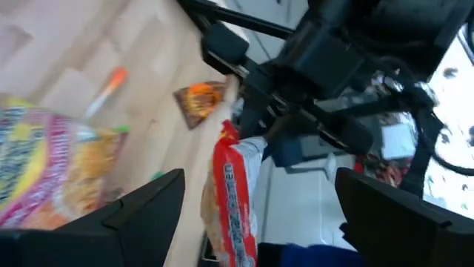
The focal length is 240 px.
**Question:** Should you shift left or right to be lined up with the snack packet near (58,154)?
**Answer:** Left.

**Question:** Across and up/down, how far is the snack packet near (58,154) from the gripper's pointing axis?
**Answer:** 0.186 m to the left; 0.040 m down.

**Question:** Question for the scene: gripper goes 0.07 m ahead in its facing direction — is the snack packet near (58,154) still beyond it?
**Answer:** Yes.

